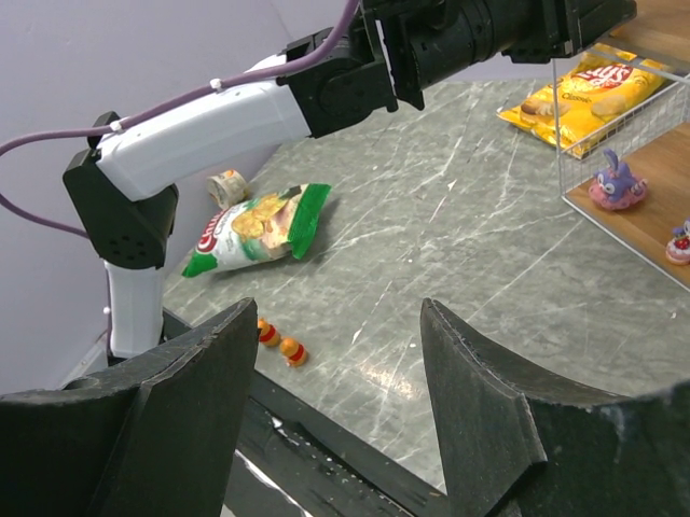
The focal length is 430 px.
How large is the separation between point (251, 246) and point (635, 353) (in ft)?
1.845

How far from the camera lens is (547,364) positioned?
47.3cm

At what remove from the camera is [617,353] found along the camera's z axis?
45.0 cm

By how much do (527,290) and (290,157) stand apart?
2.118 ft

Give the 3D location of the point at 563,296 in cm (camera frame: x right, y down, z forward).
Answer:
(25.6, 4.9, 51.3)

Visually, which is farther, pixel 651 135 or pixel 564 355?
pixel 651 135

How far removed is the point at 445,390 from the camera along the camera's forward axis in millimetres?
106

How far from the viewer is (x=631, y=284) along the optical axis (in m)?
0.487

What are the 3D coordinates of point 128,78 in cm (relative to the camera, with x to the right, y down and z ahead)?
(-42.6, -33.9, 79.4)

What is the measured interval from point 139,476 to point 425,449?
458 millimetres

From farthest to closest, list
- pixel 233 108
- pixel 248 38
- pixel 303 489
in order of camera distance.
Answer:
pixel 248 38 > pixel 303 489 > pixel 233 108

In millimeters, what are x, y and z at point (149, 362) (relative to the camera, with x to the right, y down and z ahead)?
(-43, 22, 88)

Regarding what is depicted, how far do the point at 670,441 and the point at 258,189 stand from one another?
974mm

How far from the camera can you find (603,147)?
0.625 metres

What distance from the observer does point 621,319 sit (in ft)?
1.539

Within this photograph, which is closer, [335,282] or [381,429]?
[381,429]

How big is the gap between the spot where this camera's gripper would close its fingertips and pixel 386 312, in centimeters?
46.7

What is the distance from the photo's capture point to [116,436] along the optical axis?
0.202ft

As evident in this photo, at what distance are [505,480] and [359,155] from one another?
849 millimetres

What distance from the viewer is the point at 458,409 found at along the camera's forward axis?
93 millimetres

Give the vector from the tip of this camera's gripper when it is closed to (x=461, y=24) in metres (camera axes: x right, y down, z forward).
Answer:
(0.087, -0.194, 0.167)

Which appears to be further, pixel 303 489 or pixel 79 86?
pixel 79 86

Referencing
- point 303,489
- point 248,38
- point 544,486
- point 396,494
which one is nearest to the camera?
point 544,486

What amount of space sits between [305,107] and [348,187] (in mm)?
494

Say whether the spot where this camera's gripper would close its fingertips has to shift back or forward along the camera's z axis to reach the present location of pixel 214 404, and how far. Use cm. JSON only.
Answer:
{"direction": "back", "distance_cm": 4.7}

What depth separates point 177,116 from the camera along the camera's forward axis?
34.6cm

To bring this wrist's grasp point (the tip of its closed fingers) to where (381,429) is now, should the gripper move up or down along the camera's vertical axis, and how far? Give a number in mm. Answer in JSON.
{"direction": "down", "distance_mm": 190}
